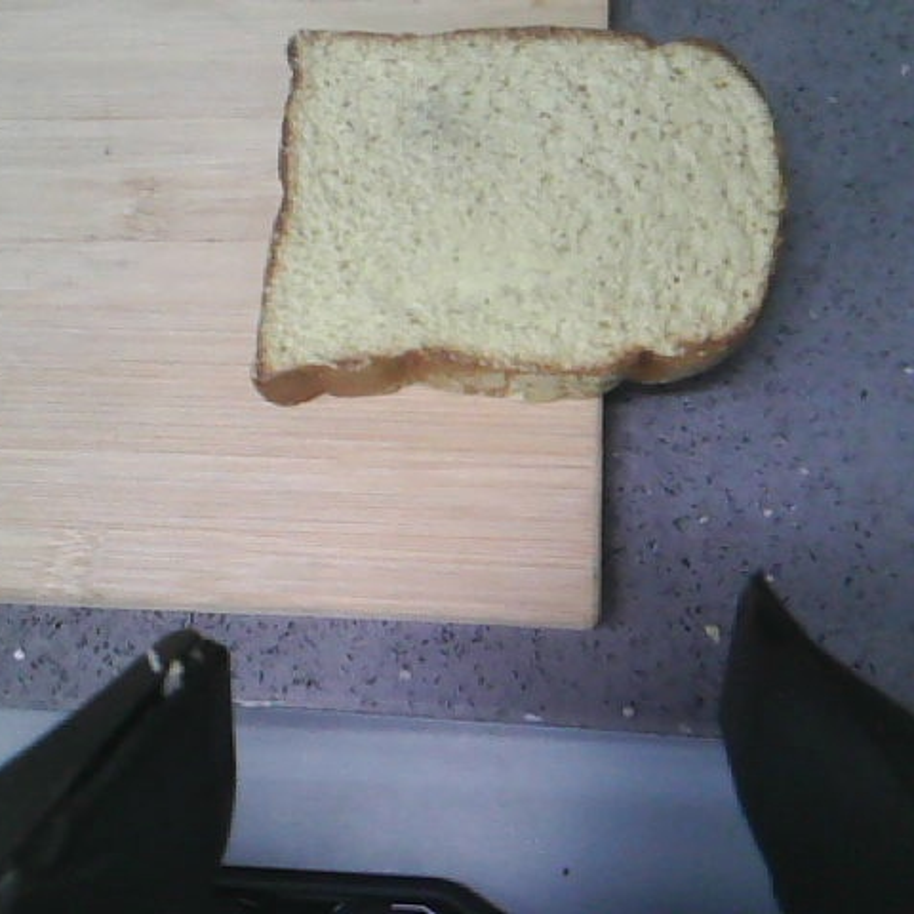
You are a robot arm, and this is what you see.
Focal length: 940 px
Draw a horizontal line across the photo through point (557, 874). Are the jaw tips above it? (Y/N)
Y.
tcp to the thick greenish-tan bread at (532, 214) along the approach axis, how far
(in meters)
About 0.165 meters along the axis.
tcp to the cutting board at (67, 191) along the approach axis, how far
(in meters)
About 0.208 meters along the axis.
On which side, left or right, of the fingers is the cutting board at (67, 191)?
Left, I think.
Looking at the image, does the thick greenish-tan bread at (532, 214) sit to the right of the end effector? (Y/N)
Y
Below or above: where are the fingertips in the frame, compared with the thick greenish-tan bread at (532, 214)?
In the frame, the fingertips are below the thick greenish-tan bread at (532, 214).
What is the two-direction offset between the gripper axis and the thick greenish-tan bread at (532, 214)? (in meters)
Go 0.018 meters to the right and 0.037 meters up.
